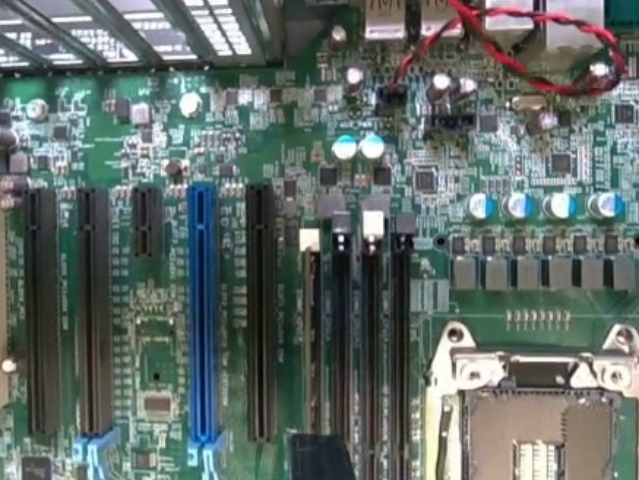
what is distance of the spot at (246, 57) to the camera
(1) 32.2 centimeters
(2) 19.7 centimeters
(2)
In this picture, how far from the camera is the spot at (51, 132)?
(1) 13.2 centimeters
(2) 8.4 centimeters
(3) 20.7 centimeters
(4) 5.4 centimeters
(3)
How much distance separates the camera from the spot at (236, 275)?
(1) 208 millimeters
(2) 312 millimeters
(1)
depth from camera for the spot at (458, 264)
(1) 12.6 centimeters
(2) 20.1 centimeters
(2)
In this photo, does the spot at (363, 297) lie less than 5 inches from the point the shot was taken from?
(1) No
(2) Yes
(1)
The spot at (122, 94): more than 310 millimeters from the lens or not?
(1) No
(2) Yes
(1)
